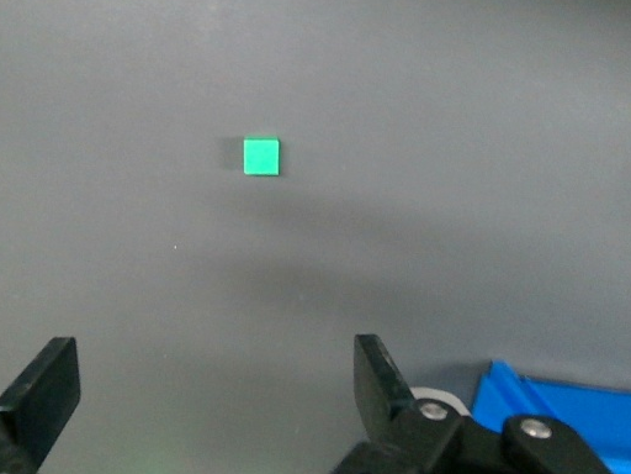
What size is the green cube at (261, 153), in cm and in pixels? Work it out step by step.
Actual span ~ 3.8 cm
Edge pixels: (261, 138), (261, 174)
Apparent span = 174 - 138 = 36 px
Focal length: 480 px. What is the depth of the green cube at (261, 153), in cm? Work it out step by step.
Distance = focal length * actual span / apparent span = 480 * 3.8 / 36 = 50.7 cm
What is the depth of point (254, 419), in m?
0.599
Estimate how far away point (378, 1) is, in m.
0.484
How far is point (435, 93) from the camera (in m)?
0.503
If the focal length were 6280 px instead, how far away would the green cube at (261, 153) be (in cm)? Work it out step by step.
Distance = focal length * actual span / apparent span = 6280 * 3.8 / 36 = 662.9 cm
